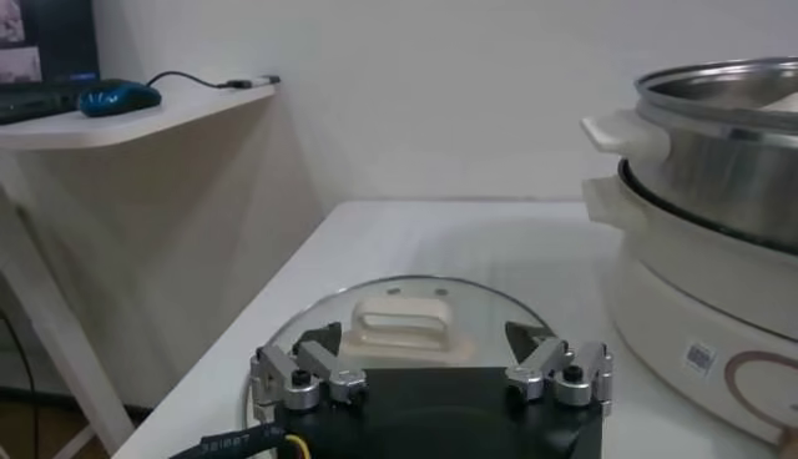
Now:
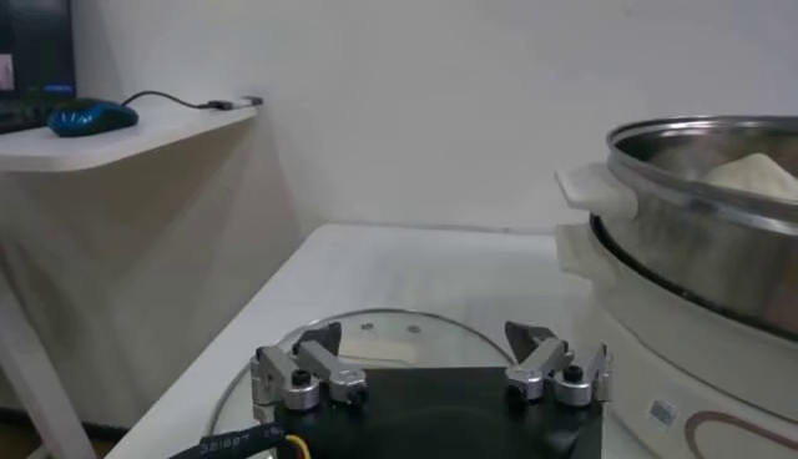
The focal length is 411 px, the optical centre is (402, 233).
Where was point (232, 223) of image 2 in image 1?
[255, 204]
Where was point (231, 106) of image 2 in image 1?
[250, 85]
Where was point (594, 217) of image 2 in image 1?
[623, 164]
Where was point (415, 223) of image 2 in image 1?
[436, 196]
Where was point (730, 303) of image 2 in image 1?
[773, 234]
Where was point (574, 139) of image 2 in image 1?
[597, 100]
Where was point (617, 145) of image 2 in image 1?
[647, 88]
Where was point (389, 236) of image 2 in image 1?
[411, 209]
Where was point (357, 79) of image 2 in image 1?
[373, 51]
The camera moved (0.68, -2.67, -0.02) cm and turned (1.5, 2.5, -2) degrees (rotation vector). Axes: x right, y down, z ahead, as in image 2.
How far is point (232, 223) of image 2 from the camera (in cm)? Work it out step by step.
Match in image 1: (255, 204)
Lens distortion: small
Corrected for the turn = (255, 204) rotated by (-1.5, -2.5, 2) degrees = (236, 209)
Disparity in y = 209 − 223 = -14 px
Pixels from centre = 209 − 233 = -24 px
Depth = (focal length × move down − pixels from centre × move ahead) ÷ disparity = (411 × (-2.67) − (-24) × (-0.02)) ÷ (-14) = (-1097.37 − 0.48) ÷ (-14) = -1097.85 ÷ (-14) = 78.4 cm
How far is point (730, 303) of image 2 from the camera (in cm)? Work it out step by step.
Match in image 1: (773, 234)
Lens distortion: small
Corrected for the turn = (773, 234) rotated by (-1.5, -2.5, 2) degrees = (742, 257)
Disparity in y = 257 − 303 = -46 px
Pixels from centre = 257 − 233 = 24 px
Depth = (focal length × move down − pixels from centre × move ahead) ÷ disparity = (411 × (-2.67) − 24 × (-0.02)) ÷ (-46) = (-1097.37 − (-0.48)) ÷ (-46) = -1096.89 ÷ (-46) = 23.8 cm
